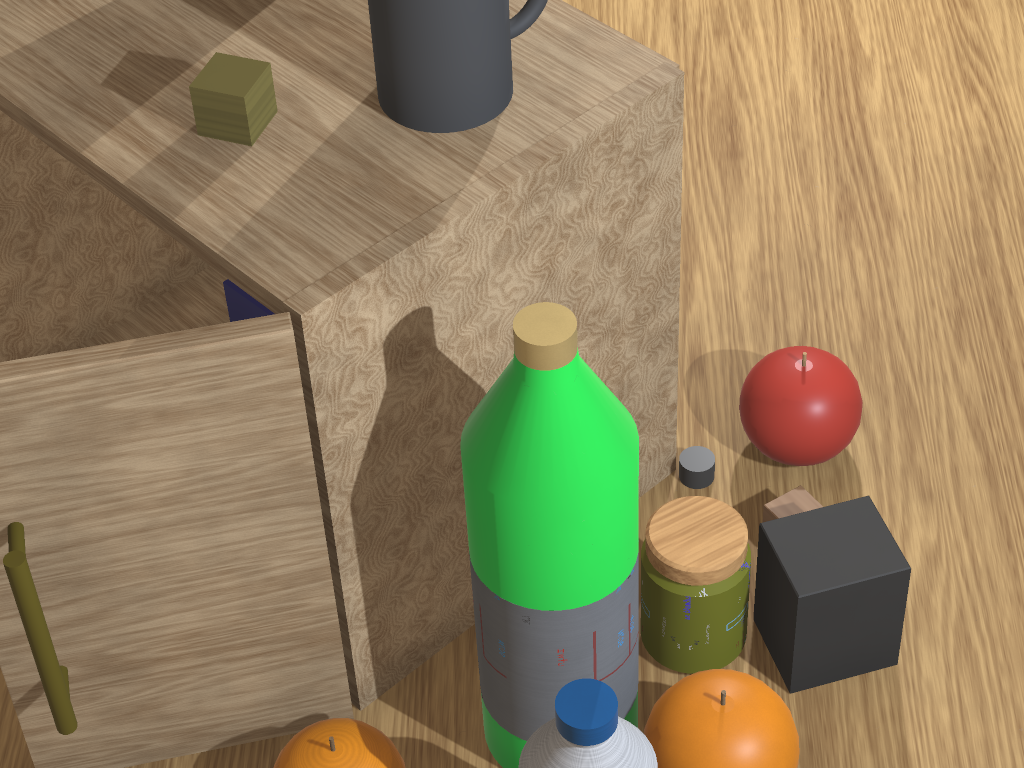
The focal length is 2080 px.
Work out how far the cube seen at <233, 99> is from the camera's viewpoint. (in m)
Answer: 1.06 meters.
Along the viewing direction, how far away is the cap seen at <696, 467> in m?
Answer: 1.30 meters.
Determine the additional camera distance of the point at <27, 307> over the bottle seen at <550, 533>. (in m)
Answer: 0.35 meters.
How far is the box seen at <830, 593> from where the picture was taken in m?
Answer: 1.14 meters.
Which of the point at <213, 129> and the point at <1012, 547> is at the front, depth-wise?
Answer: The point at <213, 129>.
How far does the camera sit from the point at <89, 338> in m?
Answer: 1.41 meters.
